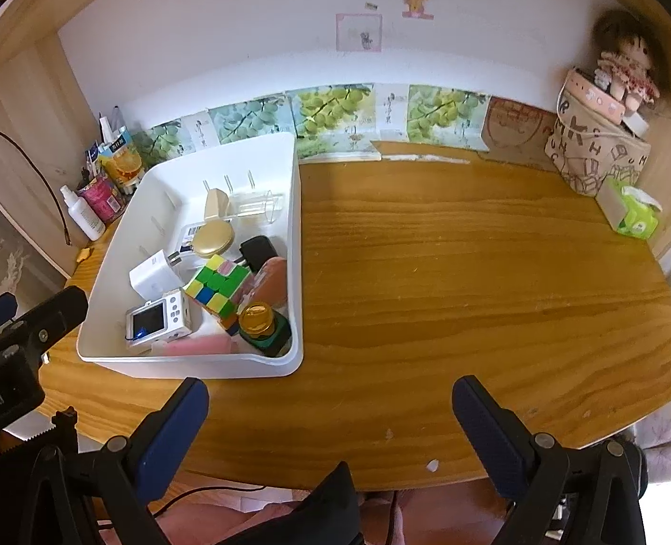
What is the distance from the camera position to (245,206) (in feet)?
1.348

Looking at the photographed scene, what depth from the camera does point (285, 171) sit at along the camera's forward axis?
42.4 centimetres

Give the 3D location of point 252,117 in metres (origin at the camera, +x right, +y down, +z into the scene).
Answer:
(-0.154, -0.294, 0.482)

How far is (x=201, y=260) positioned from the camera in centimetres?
33.4

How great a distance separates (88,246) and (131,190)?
145mm

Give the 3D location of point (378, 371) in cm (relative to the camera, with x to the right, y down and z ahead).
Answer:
(4.1, 9.5, 26.9)

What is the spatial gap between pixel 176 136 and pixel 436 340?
0.598m

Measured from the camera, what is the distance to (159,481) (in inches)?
2.32

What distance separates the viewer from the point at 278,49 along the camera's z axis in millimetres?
374

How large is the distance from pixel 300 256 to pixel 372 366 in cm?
14.9

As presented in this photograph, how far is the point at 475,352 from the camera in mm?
270

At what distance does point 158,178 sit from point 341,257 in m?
0.322

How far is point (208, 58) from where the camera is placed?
0.372 m

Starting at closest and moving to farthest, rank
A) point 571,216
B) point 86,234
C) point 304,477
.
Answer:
point 304,477
point 571,216
point 86,234

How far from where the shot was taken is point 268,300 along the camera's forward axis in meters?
0.281

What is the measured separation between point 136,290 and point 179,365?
14.7 cm

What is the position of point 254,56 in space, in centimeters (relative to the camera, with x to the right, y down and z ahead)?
(-13.3, -36.9, 38.1)

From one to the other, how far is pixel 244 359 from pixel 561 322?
1.151 ft

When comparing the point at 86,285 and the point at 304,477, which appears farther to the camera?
the point at 86,285

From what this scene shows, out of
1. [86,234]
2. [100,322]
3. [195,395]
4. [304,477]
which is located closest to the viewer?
[195,395]

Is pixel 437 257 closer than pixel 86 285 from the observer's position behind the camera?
Yes

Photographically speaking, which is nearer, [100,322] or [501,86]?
[100,322]

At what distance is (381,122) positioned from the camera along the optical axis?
497mm
